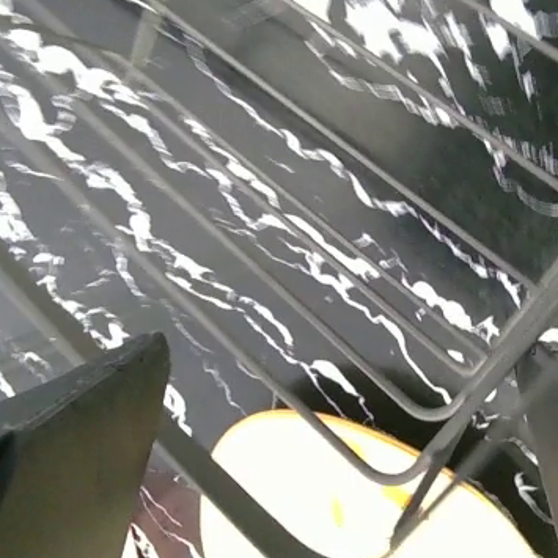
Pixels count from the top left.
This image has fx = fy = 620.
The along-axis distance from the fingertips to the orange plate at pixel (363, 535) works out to 0.8 in.
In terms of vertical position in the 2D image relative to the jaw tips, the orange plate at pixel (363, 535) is further down.
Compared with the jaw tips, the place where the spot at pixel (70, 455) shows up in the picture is lower.
